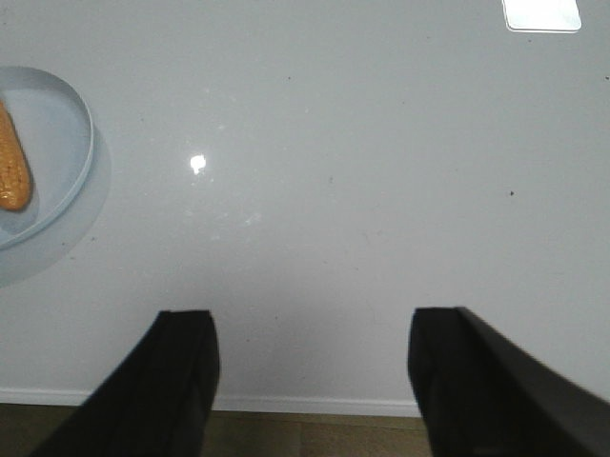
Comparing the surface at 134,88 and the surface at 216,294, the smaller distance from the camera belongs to the surface at 216,294.
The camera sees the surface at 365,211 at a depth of 15 in.
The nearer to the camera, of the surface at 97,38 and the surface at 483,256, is the surface at 483,256.
